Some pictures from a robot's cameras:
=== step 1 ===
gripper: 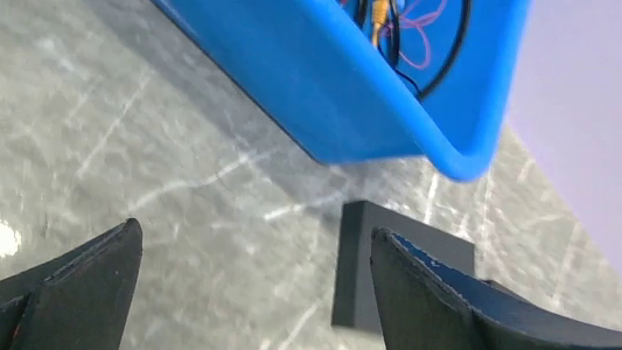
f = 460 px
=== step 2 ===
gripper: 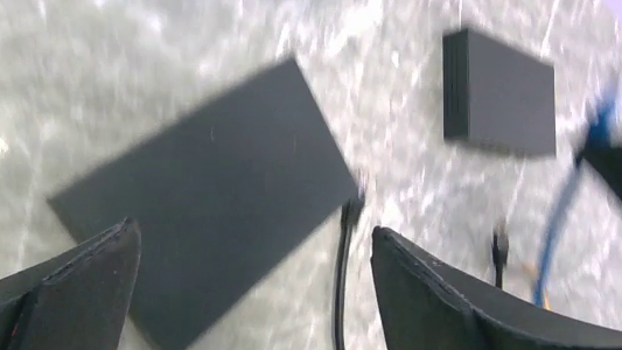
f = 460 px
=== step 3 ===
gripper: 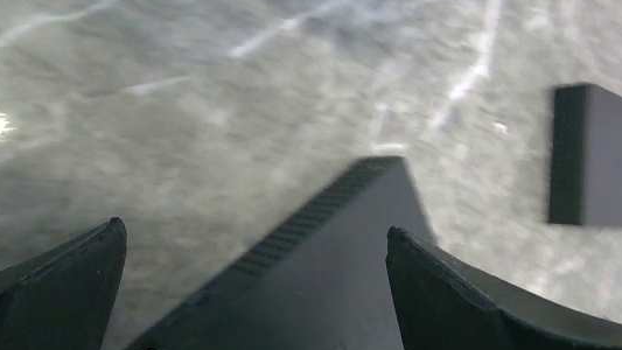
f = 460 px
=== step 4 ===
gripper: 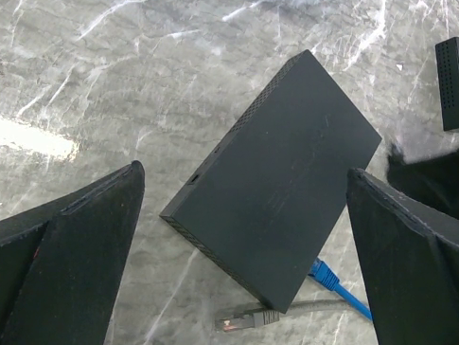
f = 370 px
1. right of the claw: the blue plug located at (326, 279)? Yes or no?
yes
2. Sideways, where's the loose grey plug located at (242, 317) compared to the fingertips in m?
0.004 metres left
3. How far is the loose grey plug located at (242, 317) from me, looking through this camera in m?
0.241 metres
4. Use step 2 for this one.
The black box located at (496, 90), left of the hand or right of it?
right
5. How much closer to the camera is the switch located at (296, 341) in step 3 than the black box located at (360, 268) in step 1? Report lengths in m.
0.179 metres
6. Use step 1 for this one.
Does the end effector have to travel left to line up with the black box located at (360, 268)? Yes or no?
no
